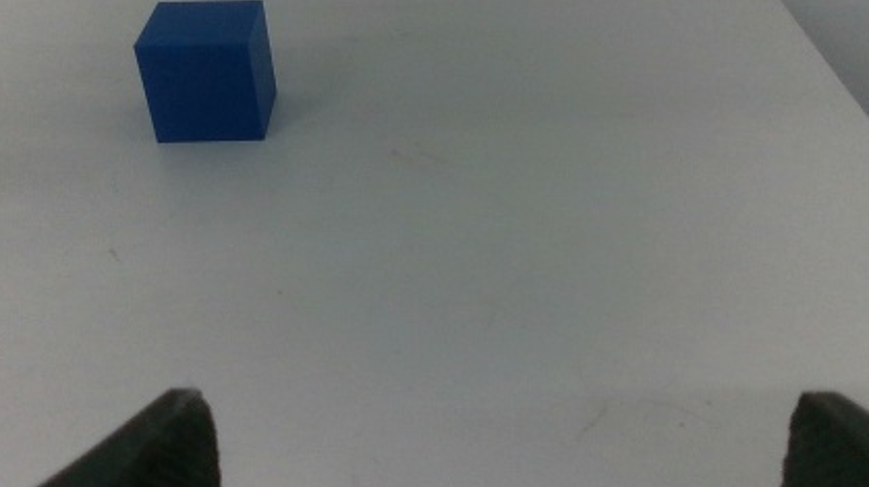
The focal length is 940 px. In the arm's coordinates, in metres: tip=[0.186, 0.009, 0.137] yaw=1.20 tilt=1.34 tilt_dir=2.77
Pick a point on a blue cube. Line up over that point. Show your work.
Blue cube: at (204, 69)
Spot straight below the gripper: below the picture
Error right in the picture ≈ -0.124 m
Error up in the picture ≈ 0.312 m
Picture right, in the arm's axes = (cos(yaw), sin(yaw)) = (cos(1.20), sin(1.20)) = (0.362, 0.932)
Picture up, in the arm's axes = (-sin(yaw), cos(yaw)) = (-0.932, 0.362)
Move = error right · picture right + error up · picture up = -0.124 · (0.362, 0.932) + 0.312 · (-0.932, 0.362) = (-0.336, -0.003) m
Goal = tip + move = (0.186, 0.009) + (-0.336, -0.003) = (-0.150, 0.006) m
Length of the move = √((-0.336)² + (-0.003)²) = 0.336 m
Lined up before moving (within 0.02 m)? 0.336 ≥ 0.02, so no
